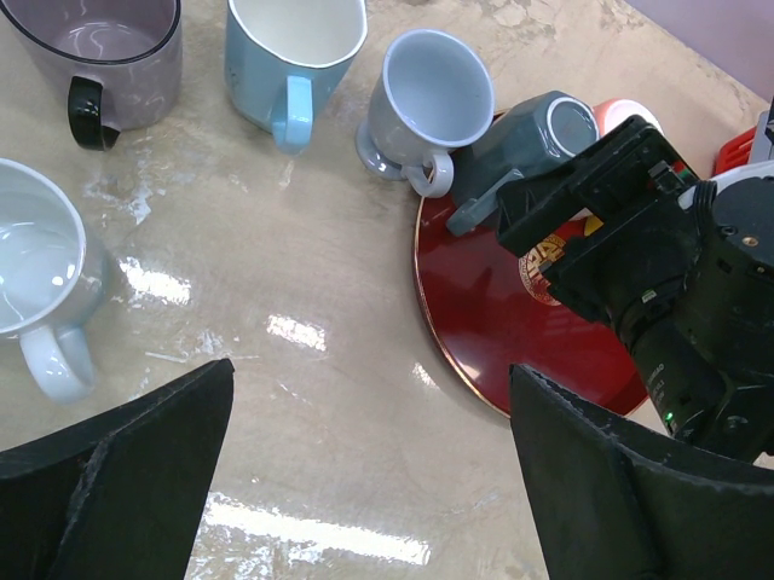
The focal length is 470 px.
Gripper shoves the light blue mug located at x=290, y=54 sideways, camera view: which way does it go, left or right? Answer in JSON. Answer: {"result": "left"}
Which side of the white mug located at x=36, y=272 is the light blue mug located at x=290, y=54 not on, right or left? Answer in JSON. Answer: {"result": "left"}
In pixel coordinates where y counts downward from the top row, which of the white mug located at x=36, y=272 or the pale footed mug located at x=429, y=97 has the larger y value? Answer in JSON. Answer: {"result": "the white mug"}
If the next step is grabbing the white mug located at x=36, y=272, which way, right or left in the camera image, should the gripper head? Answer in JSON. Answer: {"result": "left"}
